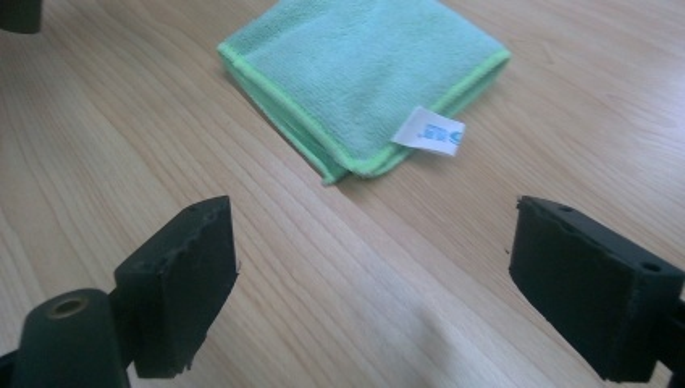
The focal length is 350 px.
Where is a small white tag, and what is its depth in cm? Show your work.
Pixel: (428, 133)
Endpoints: (404, 123), (458, 144)
Apparent size = √((458 − 404)² + (144 − 123)²) = 58 px
Actual size ≈ 2.9 cm
Depth = focal length × actual size ÷ apparent size = 350 × 2.9 ÷ 58 = 17.5 cm
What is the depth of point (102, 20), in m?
0.257
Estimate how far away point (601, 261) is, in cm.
6.9
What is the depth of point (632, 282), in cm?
6.3
